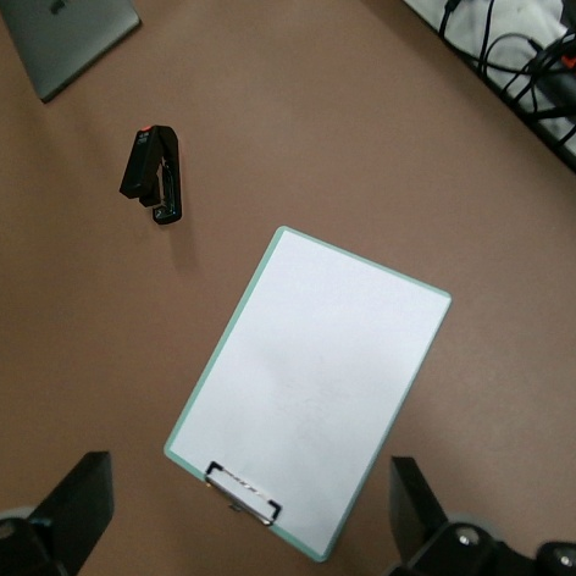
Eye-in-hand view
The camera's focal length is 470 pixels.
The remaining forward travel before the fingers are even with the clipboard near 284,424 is 34.5 cm.
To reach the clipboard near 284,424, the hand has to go right.
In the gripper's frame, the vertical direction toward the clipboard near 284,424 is down.
